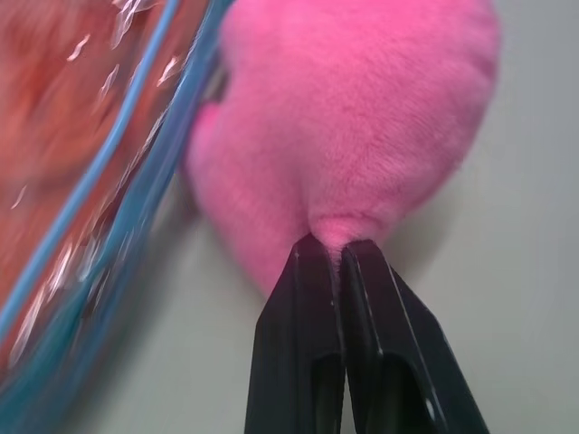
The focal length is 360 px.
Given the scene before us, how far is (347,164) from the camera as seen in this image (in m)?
0.08

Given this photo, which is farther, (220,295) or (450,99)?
(220,295)

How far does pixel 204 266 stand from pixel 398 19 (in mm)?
110

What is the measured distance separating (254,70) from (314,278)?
0.195ft

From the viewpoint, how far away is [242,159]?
0.336 ft

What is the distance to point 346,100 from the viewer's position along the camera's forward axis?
0.267 ft

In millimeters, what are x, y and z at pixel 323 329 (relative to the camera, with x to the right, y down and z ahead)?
(6, 19, 62)

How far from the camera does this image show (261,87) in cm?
9.4

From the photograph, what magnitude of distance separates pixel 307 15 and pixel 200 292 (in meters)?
0.10

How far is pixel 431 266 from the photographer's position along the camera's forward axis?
14.1cm

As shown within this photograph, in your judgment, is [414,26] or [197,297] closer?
[414,26]

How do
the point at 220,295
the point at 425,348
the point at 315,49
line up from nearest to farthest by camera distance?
the point at 425,348 → the point at 315,49 → the point at 220,295

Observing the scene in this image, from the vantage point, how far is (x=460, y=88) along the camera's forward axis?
0.08m

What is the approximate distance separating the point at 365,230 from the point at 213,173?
5.1 centimetres

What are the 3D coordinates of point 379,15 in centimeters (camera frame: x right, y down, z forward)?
(2.0, -4.6, 8.0)

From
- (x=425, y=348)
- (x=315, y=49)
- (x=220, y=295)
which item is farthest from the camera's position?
(x=220, y=295)

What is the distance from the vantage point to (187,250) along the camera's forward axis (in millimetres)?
147

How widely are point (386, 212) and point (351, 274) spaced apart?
0.02 metres

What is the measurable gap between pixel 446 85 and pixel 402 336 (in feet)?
0.18

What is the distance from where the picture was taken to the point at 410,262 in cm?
14.1

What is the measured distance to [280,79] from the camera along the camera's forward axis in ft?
0.29

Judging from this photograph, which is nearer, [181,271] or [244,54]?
[244,54]

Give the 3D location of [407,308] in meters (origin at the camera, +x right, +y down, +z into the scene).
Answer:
(0.022, 0.017, 0.066)
